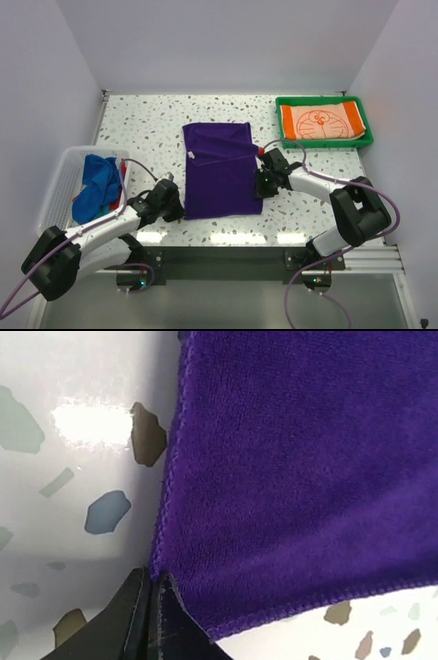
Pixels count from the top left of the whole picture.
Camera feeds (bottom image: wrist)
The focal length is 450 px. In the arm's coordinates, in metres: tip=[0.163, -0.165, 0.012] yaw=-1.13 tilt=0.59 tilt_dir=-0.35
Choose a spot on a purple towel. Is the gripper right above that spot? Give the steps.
Purple towel: at (342, 409)
Spot straight below the gripper: (148, 575)
Gap right in the picture: about 0.070 m
Gap up in the picture: about 0.050 m
Picture right, in the arm's axes = (cos(yaw), sin(yaw)) = (cos(-1.13), sin(-1.13)) = (0.427, -0.904)
Picture up, in the arm's axes = (-sin(yaw), cos(yaw)) = (0.904, 0.427)
Move = gap right * picture right + gap up * picture up = 0.070 * (0.427, -0.904) + 0.050 * (0.904, 0.427) = (0.075, -0.042) m
New position = tip + move = (0.163, -0.165) + (0.075, -0.042) = (0.238, -0.207) m
Distance to move = sqrt(0.075^2 + (-0.042)^2) = 0.086 m
Lined up (within 0.02 m)? 0.086 >= 0.02, so no
